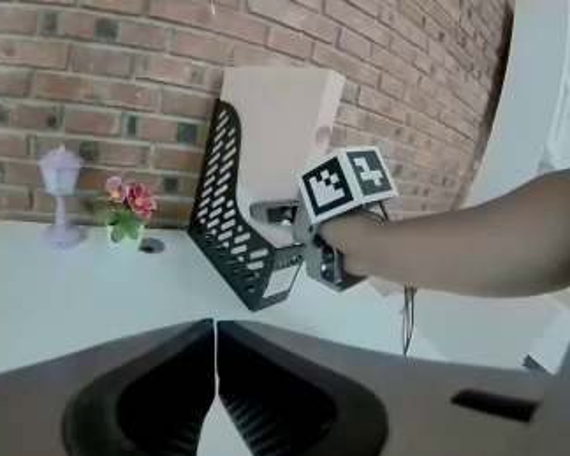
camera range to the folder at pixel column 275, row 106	38 centimetres.
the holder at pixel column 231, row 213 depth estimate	47 centimetres.
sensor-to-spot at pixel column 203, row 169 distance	52 centimetres.
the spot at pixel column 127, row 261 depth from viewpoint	43 centimetres.
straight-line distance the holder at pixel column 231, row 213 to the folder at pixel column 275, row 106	20 centimetres.
